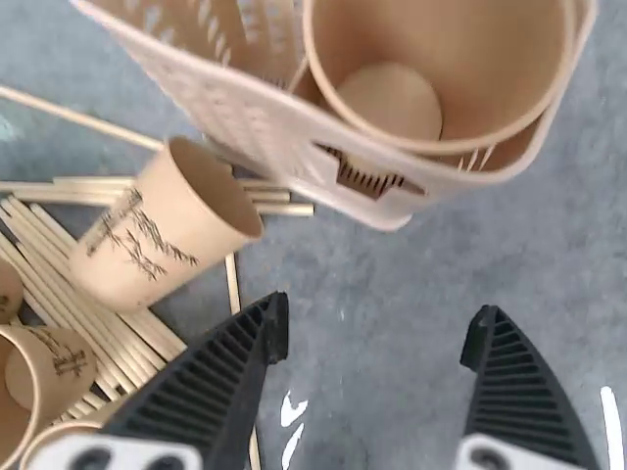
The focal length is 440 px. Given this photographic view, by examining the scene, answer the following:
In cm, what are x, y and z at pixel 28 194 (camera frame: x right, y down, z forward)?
(-19.2, -2.7, 28.9)

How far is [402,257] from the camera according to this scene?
0.943ft

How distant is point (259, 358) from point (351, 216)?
7.28 inches

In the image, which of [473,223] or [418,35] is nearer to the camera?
[418,35]

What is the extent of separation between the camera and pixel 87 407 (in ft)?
0.933

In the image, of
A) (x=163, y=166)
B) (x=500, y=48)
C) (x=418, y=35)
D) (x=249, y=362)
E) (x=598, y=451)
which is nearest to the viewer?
(x=249, y=362)

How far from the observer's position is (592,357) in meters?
0.283

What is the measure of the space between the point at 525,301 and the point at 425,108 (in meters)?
0.149

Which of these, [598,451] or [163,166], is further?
[598,451]

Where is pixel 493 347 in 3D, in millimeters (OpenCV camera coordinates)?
(40, 26, 105)

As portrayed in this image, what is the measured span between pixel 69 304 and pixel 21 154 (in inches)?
4.11

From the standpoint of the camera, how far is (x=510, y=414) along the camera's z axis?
0.085 metres

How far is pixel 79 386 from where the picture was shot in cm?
26.0

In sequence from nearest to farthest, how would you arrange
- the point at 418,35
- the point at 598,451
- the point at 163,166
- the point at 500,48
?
the point at 500,48
the point at 418,35
the point at 163,166
the point at 598,451

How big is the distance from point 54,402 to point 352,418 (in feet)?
0.560

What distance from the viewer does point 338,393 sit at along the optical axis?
28.5 cm

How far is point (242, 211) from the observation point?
267 mm

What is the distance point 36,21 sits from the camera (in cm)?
29.6

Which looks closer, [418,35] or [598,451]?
[418,35]

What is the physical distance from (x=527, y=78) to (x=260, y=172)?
0.174 meters

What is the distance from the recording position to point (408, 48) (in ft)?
0.660

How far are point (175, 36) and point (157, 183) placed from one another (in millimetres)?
68

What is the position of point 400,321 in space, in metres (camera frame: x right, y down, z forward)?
(0.050, 0.056, 0.286)
